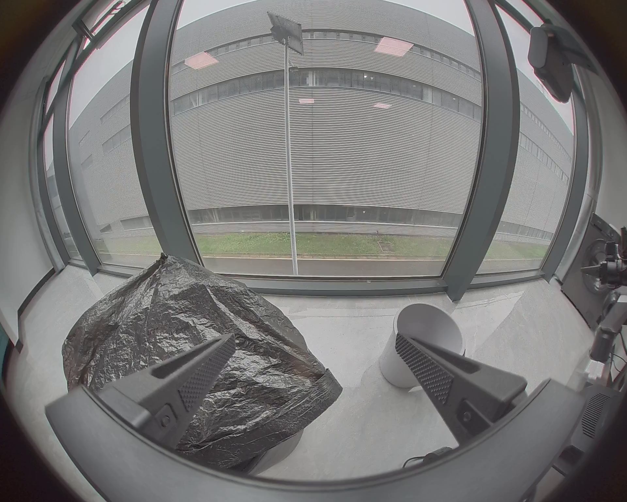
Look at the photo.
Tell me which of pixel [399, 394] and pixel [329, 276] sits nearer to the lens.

pixel [399, 394]

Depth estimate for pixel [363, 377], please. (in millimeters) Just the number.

492

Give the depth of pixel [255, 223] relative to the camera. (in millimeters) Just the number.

700

